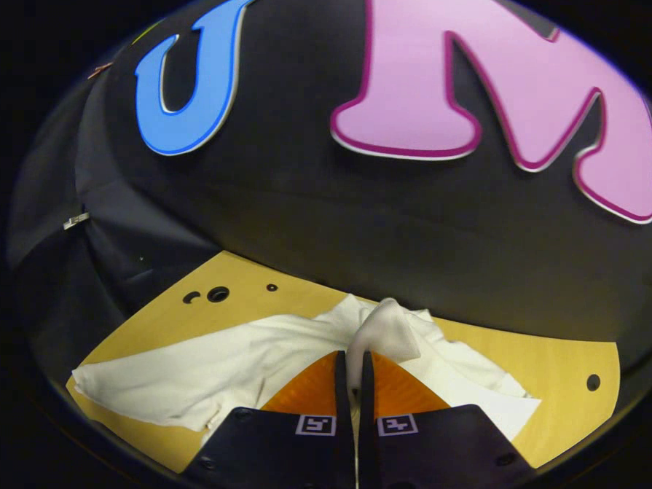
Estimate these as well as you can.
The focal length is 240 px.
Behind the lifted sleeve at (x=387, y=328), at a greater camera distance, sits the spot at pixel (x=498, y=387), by 6 centimetres.
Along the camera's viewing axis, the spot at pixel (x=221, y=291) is 50 centimetres out.
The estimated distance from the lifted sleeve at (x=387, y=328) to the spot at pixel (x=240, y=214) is 31 centimetres.
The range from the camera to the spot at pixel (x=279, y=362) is 32 centimetres.
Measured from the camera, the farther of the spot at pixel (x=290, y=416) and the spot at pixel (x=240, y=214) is the spot at pixel (x=240, y=214).
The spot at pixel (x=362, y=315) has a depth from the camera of 40 centimetres.
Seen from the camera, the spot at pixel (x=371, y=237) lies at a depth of 28 centimetres.
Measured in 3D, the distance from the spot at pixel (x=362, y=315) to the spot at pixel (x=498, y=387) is 28 centimetres.
